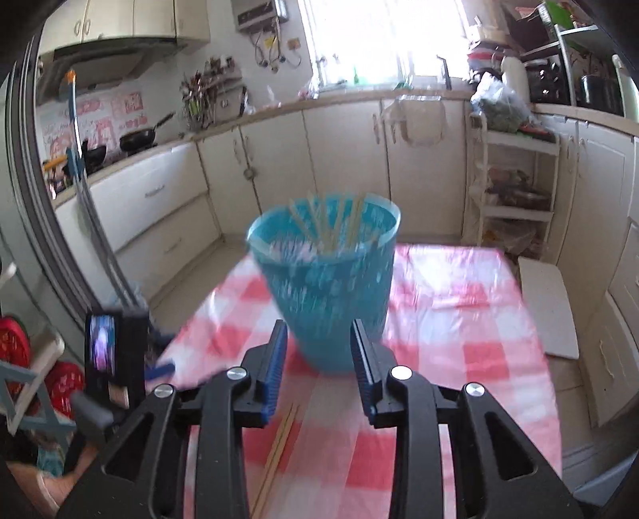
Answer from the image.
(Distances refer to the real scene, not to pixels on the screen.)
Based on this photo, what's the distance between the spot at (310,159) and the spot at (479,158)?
77 centimeters
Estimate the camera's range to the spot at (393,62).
112 centimeters
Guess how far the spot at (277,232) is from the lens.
25 centimeters
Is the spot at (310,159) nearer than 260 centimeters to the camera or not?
yep
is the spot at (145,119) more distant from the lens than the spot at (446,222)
yep
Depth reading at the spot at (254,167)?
123 centimeters
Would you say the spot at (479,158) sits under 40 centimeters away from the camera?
nope
